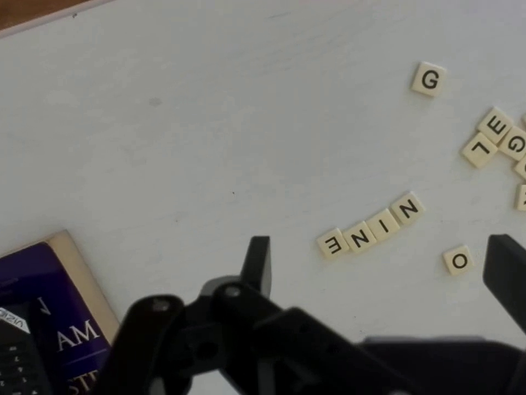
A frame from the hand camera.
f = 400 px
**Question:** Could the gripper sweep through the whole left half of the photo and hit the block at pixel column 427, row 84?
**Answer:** No.

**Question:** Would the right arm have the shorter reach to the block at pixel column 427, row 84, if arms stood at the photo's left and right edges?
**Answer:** Yes.

